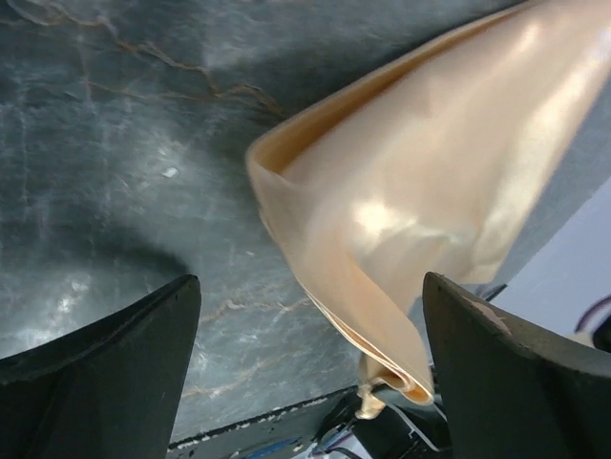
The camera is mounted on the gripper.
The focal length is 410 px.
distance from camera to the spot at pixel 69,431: 6.9 cm
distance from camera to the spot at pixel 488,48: 16.3 cm
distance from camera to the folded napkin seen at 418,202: 20.3 cm
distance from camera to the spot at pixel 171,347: 11.7 cm
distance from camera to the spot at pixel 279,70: 11.8 cm
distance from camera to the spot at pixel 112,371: 8.4 cm
